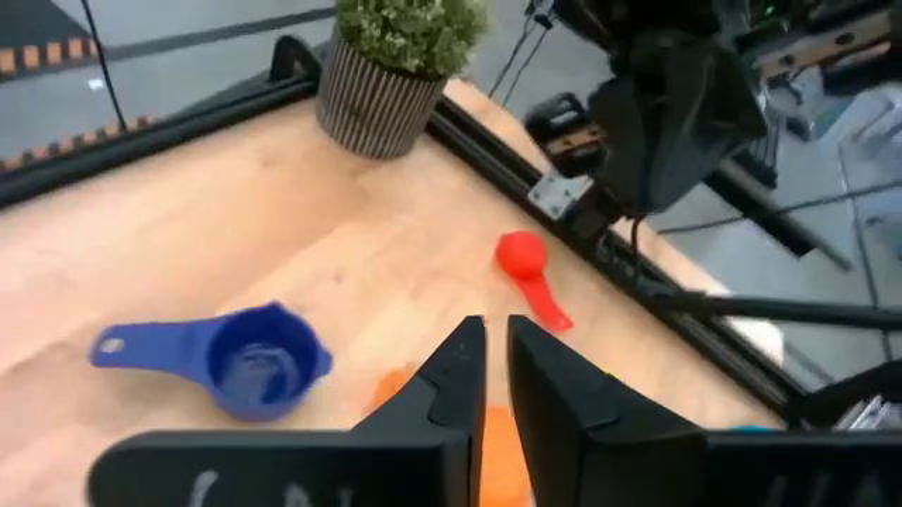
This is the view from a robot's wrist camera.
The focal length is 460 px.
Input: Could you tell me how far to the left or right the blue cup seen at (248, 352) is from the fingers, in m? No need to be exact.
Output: Left 0.16 m
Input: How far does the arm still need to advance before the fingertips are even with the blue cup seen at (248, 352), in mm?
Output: Around 196 mm
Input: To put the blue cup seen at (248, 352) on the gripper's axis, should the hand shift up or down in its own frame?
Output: Down
